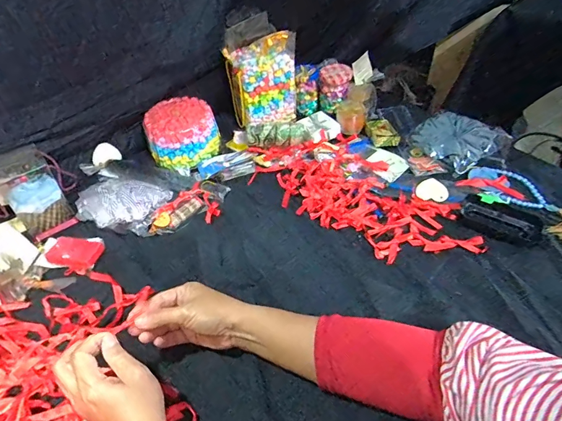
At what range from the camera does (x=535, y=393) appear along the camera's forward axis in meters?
0.296

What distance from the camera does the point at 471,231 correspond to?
1.847ft

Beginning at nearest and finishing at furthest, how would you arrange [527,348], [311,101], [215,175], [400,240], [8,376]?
1. [527,348]
2. [8,376]
3. [400,240]
4. [215,175]
5. [311,101]

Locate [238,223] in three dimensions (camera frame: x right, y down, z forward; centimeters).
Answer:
(-6.7, 2.1, 60.0)

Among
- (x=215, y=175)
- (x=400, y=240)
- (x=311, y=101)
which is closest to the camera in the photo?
(x=400, y=240)

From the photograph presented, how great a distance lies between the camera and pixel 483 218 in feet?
1.887

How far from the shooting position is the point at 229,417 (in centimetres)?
40.0

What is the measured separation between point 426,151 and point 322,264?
0.315 metres

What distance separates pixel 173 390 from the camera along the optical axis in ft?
1.400

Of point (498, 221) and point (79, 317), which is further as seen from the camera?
point (498, 221)

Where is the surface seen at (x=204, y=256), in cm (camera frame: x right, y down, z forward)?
(-11.2, 6.7, 55.0)

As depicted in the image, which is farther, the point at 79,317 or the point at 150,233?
the point at 150,233

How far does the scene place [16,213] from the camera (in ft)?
1.829

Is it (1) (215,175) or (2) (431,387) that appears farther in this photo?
(1) (215,175)

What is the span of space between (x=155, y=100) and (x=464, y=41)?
1340 millimetres

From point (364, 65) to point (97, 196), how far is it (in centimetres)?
55.1

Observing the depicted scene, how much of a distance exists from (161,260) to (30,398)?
0.215 meters

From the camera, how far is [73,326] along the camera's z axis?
1.544 feet

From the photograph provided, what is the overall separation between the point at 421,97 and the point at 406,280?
1648 mm

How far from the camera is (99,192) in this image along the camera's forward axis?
61.2 centimetres

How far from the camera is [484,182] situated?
626 mm

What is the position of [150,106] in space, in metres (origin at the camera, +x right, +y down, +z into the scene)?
(-0.237, -0.188, 0.685)

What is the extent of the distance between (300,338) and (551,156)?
89.6 cm
